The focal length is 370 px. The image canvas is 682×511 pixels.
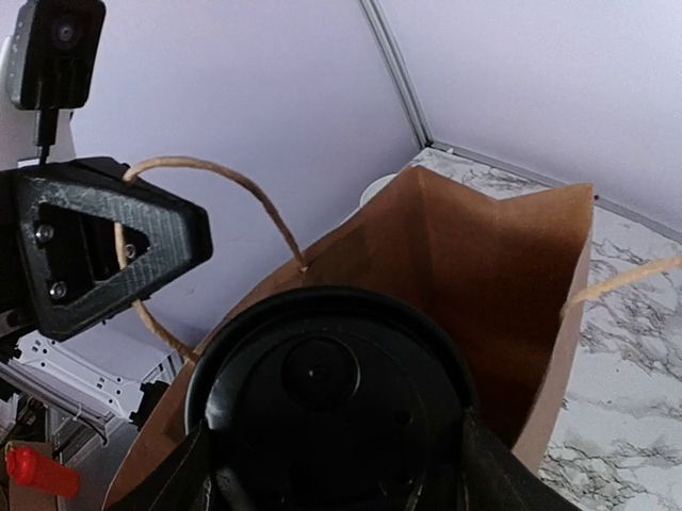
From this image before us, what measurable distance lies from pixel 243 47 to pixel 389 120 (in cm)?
37.7

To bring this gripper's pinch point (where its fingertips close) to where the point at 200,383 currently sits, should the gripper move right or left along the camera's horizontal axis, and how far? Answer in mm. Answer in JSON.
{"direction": "left", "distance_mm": 36}

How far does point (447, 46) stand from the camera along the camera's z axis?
23.10 inches

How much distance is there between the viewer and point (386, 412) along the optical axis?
0.273 feet

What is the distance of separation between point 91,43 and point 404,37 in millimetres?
696

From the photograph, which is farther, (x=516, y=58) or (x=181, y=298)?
(x=181, y=298)

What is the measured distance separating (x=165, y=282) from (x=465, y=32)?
64.3 centimetres

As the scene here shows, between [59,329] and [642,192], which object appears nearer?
[59,329]

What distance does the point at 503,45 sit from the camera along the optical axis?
486 mm

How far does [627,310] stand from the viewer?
1.249 ft

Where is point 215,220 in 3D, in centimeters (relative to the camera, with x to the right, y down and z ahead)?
(-21.8, -5.9, 66.3)

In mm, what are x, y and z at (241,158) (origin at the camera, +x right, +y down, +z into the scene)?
(-168, -174, 649)

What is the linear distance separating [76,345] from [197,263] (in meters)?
0.729

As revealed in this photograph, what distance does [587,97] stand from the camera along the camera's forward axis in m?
0.424

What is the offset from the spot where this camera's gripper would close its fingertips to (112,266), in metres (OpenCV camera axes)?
(-0.087, -0.046, 0.032)

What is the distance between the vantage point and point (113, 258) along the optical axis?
12.5 cm

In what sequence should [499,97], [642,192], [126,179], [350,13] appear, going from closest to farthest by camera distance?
[126,179] → [642,192] → [499,97] → [350,13]

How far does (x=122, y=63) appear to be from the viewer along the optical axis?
46.7 centimetres

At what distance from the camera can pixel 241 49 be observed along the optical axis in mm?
564

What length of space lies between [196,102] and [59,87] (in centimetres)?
50.9

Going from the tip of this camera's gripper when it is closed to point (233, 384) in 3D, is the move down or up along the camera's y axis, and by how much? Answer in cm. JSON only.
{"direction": "up", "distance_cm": 1.9}

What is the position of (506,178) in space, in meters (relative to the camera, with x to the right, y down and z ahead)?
(0.333, -0.141, 0.640)

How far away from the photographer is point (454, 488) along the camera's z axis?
7.1cm

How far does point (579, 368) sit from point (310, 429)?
1.445 ft

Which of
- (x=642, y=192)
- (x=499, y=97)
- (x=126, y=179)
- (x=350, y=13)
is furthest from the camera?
(x=350, y=13)

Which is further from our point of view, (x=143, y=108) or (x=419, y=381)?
(x=143, y=108)

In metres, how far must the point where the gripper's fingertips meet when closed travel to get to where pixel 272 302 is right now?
0.042
